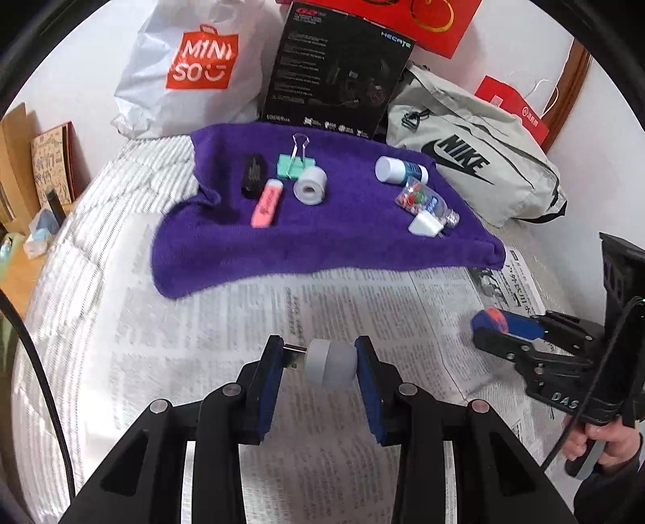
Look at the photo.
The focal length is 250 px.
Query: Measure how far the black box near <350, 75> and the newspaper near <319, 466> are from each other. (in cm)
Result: About 48.3 cm
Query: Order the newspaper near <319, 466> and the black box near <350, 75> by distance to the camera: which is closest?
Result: The newspaper
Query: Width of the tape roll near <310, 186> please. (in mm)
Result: About 30 mm
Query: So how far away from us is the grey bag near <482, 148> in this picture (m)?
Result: About 0.319 m
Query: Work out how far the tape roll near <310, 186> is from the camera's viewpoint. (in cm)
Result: About 23.6 cm
